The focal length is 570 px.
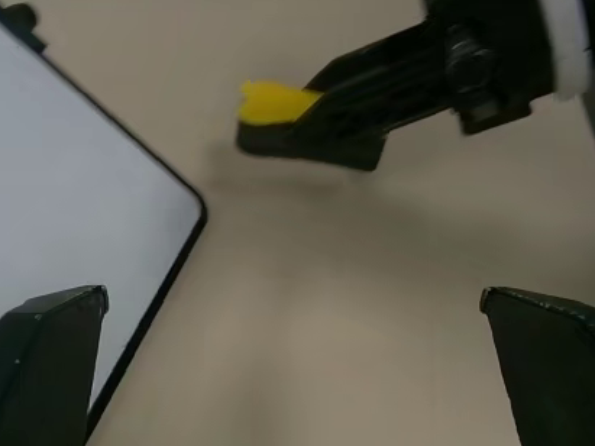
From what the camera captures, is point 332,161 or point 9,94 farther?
point 332,161

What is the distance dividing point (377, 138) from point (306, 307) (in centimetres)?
7.9

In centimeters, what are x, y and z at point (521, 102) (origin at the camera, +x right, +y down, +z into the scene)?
(8.8, -4.7, 23.6)

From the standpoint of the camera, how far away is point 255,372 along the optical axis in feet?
0.72

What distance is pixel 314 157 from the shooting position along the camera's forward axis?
26.4 centimetres

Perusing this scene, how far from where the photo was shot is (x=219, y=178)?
11.96 inches

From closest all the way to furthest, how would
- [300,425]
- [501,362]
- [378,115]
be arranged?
1. [501,362]
2. [300,425]
3. [378,115]

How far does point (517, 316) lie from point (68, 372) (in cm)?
7.1

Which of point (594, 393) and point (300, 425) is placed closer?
point (594, 393)

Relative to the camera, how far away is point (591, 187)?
1.086 ft

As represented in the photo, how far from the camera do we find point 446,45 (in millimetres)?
226

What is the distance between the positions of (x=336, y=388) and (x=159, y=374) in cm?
6.7

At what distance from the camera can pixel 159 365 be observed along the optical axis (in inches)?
8.43

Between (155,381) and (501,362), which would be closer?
(501,362)

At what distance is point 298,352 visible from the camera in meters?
0.23

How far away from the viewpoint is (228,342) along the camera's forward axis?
0.23m

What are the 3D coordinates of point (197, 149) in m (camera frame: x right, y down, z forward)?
(-0.056, -0.041, 0.320)

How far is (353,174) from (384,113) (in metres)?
0.08

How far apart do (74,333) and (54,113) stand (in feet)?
0.58

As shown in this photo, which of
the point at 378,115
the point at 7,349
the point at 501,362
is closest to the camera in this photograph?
the point at 7,349

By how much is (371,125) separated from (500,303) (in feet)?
0.50

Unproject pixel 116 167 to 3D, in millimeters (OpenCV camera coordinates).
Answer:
(-78, -24, 244)

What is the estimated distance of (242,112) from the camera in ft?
0.86
